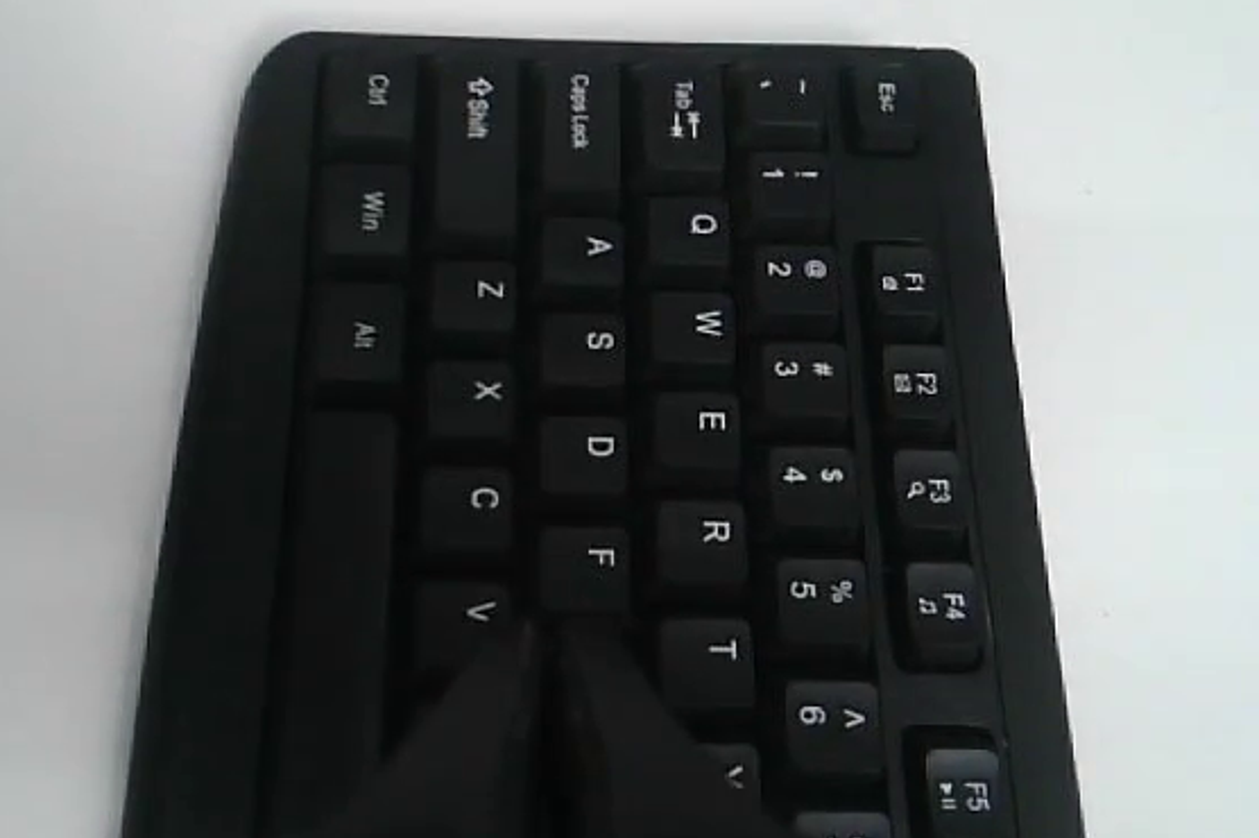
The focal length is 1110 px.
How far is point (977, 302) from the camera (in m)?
0.20
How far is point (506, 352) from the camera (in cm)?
19.3
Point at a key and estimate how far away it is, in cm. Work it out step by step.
Position in the image: (476, 91)
Edge pixels: (435, 152), (517, 152)
Size in the image = 517 - 435 = 82 px
True size ≈ 1.5 cm
Depth = focal length × true size / size in the image = 1110 × 1.5 / 82 = 20.3 cm
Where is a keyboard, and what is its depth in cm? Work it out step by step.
Position in the image: (632, 325)
Edge pixels: (177, 464), (1041, 541)
Size in the image = √((1041 - 177)² + (541 - 464)²) = 867 px
True size ≈ 14.5 cm
Depth = focal length × true size / size in the image = 1110 × 14.5 / 867 = 18.6 cm
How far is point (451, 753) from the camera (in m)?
0.09
